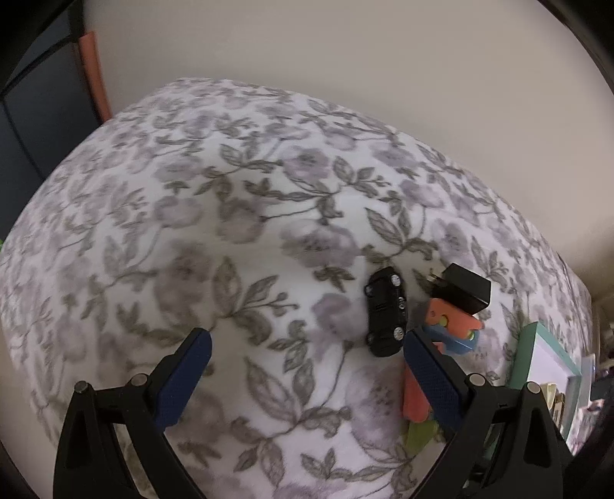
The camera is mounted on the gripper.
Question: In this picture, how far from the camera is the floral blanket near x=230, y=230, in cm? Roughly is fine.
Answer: Depth: 22 centimeters.

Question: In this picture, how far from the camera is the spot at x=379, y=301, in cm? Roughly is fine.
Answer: Depth: 19 centimeters.

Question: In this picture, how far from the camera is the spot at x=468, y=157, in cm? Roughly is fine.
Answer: Depth: 32 centimeters.

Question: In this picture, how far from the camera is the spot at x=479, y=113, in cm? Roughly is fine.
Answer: Depth: 25 centimeters.

